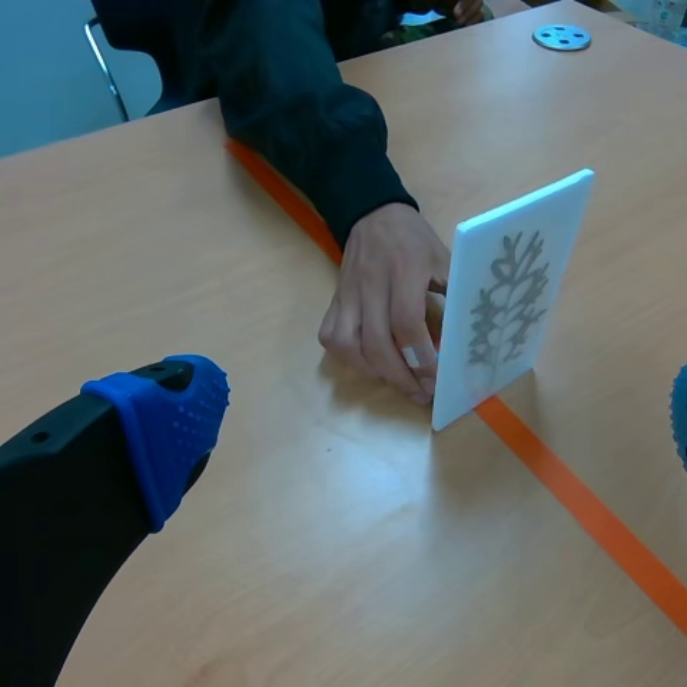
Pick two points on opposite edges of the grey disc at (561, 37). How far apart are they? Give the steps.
Physical size ≈ 7.2 cm
Edge pixels: (533, 37), (590, 37)
Size in pixels = 590 - 533 = 57 px
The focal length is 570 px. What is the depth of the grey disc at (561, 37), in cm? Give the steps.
Depth = focal length × physical size / size in pixels = 570 × 7.2 / 57 = 72.0 cm
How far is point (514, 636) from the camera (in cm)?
27.5
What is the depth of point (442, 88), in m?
0.602
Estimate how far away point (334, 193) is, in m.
0.411
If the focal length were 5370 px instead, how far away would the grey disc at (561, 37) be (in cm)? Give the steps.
Depth = focal length × physical size / size in pixels = 5370 × 7.2 / 57 = 678.3 cm
